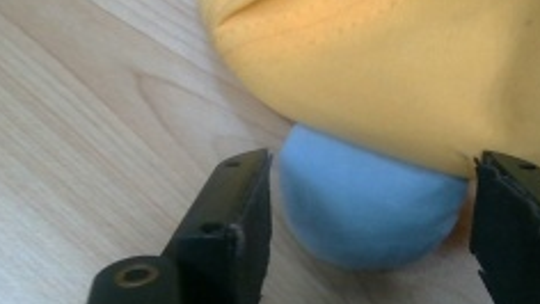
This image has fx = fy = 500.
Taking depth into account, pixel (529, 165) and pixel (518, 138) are 2cm apart.
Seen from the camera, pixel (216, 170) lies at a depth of 9cm.
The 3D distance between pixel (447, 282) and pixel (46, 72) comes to 13cm.
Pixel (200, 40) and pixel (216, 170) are 7cm apart.
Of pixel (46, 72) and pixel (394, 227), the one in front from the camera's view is pixel (394, 227).
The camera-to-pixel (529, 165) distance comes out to 9cm.
